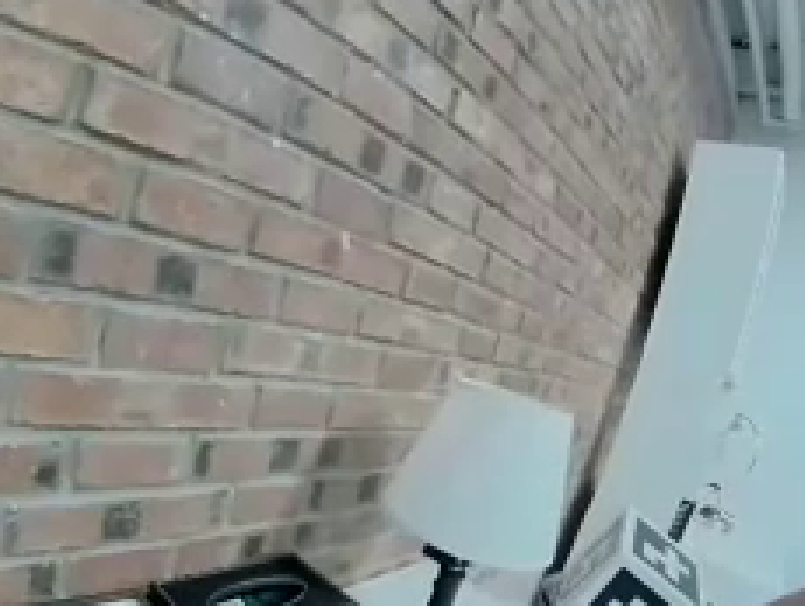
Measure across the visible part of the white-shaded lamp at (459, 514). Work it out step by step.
Real span ≈ 20.0 cm
Opposite edges: (385, 501), (557, 532)
Apparent span = √((557 − 385)² + (532 − 501)²) = 175 px
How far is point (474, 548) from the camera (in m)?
0.528
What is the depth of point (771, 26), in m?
1.409
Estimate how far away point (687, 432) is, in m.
1.327
